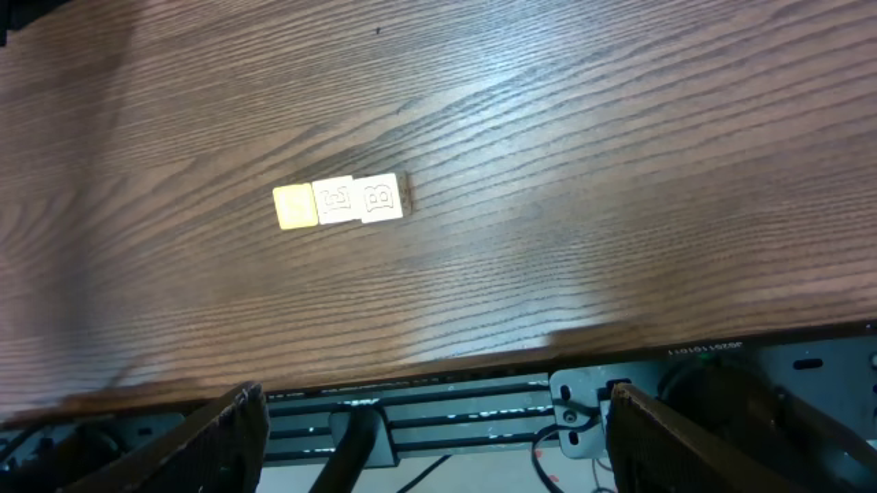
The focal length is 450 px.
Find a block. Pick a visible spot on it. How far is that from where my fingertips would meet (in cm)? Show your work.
Where the fingertips would meet: at (433, 407), depth ≈ 9.5 cm
Block: at (293, 197), depth ≈ 31.1 cm
Forward = object depth - fingertip depth = 31.1 - 9.5 = 21.6 cm
Right of the fingertips ≈ -9.8 cm
Down from the fingertips ≈ -6.7 cm
Total distance = √(forward² + right² + down²) = √(21.6² + (-9.8)² + (-6.7)²) = 24.6 cm
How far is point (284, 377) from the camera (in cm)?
37.9
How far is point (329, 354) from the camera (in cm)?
36.6
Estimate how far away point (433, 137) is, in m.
0.313
